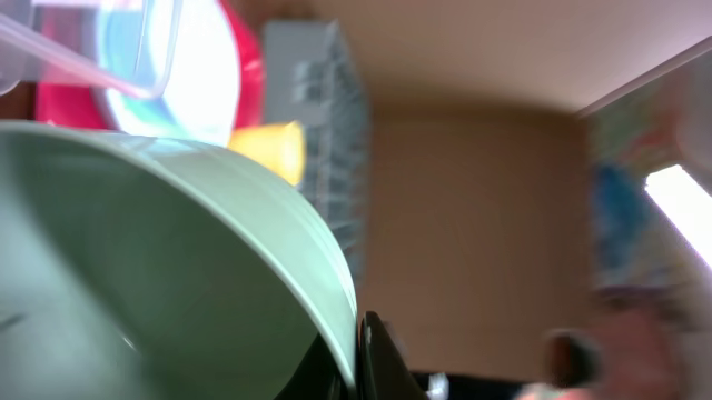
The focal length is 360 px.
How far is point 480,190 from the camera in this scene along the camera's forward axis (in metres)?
1.08

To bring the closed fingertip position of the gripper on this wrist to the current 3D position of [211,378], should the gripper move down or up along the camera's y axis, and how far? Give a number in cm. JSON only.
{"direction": "down", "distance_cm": 2.8}

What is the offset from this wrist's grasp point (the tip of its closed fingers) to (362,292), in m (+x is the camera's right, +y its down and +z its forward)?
(0.020, 0.251, 1.031)

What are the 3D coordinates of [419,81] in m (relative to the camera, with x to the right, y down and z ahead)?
(0.148, -0.279, 0.839)

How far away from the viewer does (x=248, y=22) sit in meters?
0.48

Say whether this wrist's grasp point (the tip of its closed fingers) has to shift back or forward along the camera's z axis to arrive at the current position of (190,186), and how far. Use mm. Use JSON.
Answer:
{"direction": "back", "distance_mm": 33}

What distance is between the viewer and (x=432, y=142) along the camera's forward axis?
3.664 feet

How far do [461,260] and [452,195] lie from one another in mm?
199

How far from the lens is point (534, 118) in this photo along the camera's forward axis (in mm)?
1059

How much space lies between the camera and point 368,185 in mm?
1140

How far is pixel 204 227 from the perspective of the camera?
108 millimetres

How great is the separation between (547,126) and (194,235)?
3.793 feet

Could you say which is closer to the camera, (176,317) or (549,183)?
(176,317)

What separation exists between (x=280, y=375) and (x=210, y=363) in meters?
0.03

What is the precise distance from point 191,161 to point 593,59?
860 mm

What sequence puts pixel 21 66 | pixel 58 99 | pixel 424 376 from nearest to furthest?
1. pixel 21 66
2. pixel 58 99
3. pixel 424 376

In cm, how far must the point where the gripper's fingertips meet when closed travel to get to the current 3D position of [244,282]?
4.0

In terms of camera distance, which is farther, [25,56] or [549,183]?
[549,183]

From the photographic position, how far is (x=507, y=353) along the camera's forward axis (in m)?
1.05

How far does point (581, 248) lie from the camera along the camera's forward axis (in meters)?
1.03

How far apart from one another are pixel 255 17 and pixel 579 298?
1.08m

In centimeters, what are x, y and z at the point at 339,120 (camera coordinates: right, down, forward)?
(-3.5, -17.4, 77.5)

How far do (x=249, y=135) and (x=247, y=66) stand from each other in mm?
123

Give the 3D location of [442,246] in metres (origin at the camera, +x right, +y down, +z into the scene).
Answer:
(0.260, 0.135, 1.092)

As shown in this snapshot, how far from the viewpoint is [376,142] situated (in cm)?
114.6

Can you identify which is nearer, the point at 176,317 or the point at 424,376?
the point at 176,317

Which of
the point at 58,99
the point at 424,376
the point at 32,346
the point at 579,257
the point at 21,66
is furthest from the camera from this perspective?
the point at 579,257
